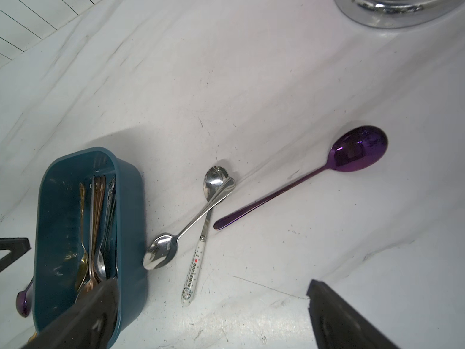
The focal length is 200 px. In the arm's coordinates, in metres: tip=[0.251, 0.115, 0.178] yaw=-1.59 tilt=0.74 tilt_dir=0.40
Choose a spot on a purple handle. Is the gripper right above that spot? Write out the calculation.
Purple handle: at (232, 217)
Going straight down, the gripper lands at: (259, 250)
Offset right in the picture ≈ -0.033 m
Offset up in the picture ≈ 0.036 m
Picture right, in the arm's axes = (cos(yaw), sin(yaw)) = (cos(-1.59), sin(-1.59)) = (-0.019, -1.000)
Picture up, in the arm's axes = (-sin(yaw), cos(yaw)) = (1.000, -0.019)
Move = offset right · picture right + offset up · picture up = -0.033 · (-0.019, -1.000) + 0.036 · (1.000, -0.019) = (0.037, 0.032) m
Target = tip + move = (0.251, 0.115) + (0.037, 0.032) = (0.288, 0.147) m
Distance to move = √(0.037² + 0.032²) = 0.049 m
Lined up (within 0.02 m)? 0.049 ≥ 0.02, so no
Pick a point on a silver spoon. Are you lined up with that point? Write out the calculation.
Silver spoon: at (161, 251)
Going straight down, the gripper lands at: (259, 250)
Offset right in the picture ≈ -0.129 m
Offset up in the picture ≈ -0.006 m
Picture right, in the arm's axes = (cos(yaw), sin(yaw)) = (cos(-1.59), sin(-1.59)) = (-0.019, -1.000)
Picture up, in the arm's axes = (-sin(yaw), cos(yaw)) = (1.000, -0.019)
Move = offset right · picture right + offset up · picture up = -0.129 · (-0.019, -1.000) + (-0.006) · (1.000, -0.019) = (-0.004, 0.129) m
Target = tip + move = (0.251, 0.115) + (-0.004, 0.129) = (0.247, 0.244) m
Distance to move = √((-0.004)² + 0.129²) = 0.129 m
Lined up (within 0.02 m)? 0.129 ≥ 0.02, so no
